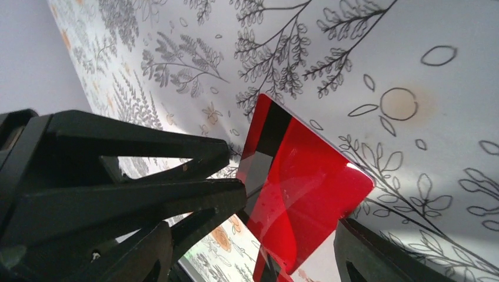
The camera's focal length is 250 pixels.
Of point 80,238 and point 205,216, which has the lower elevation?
point 205,216
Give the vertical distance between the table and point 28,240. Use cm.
8.4
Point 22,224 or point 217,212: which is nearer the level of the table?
point 217,212
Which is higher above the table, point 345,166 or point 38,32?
point 38,32
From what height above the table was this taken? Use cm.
6.9
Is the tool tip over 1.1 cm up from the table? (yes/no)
Yes
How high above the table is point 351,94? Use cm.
0.0
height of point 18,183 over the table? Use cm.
8.3
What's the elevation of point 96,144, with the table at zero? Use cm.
5.6
